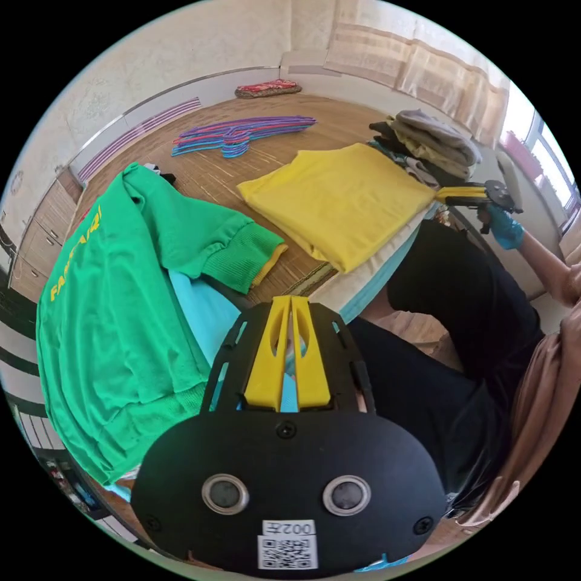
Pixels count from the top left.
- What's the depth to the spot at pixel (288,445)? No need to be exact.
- Approximately 4cm.
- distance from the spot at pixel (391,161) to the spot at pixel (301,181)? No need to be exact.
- I'd say 29cm.
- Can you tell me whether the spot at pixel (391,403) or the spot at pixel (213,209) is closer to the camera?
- The spot at pixel (391,403), I think.
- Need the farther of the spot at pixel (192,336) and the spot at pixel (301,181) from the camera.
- I think the spot at pixel (301,181).
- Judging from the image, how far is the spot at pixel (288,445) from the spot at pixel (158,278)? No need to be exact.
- Just about 19cm.
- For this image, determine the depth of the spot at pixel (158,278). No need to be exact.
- Maybe 15cm.
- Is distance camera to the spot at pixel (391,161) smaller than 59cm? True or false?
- true
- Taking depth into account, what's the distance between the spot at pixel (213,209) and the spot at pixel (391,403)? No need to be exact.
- About 35cm.
